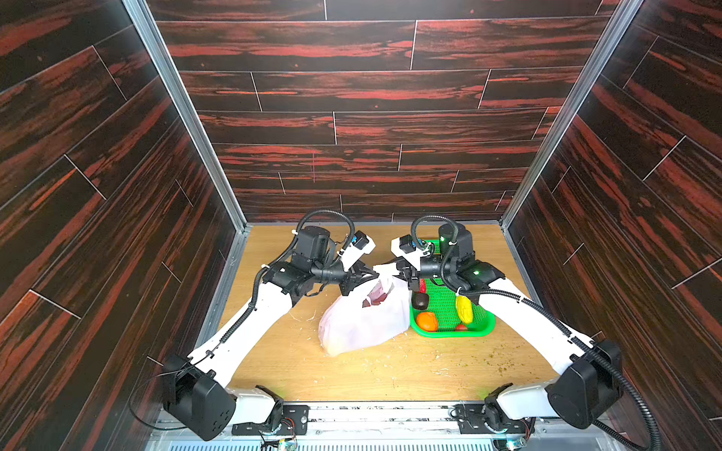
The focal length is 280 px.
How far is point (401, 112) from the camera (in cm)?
86.9
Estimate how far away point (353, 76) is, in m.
0.780
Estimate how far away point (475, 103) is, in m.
0.837
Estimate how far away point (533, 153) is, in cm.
99.5
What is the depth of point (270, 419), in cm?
66.0
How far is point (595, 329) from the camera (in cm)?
77.8
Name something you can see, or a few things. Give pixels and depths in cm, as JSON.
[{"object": "dark purple fruit", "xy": [420, 301], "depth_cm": 92.6}, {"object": "metal base rail", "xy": [346, 426], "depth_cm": 75.5}, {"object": "orange fake fruit", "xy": [427, 321], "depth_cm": 86.7}]
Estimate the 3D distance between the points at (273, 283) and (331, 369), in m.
0.446
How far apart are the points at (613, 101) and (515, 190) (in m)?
0.428
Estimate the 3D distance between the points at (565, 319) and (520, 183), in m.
0.524
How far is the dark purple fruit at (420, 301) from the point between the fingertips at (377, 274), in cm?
29.4
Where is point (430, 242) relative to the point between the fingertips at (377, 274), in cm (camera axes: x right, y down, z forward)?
10.8, -8.0, -9.9
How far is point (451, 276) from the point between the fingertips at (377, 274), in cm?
18.6
